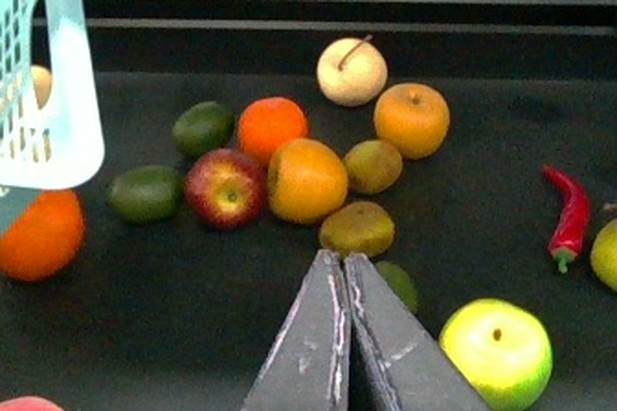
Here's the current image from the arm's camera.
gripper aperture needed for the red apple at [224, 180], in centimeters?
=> approx. 7.9 cm
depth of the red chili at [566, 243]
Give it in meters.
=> approx. 0.693 m
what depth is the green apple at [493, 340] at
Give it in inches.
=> approx. 21.6 in
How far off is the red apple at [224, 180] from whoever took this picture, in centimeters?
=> approx. 70.8 cm
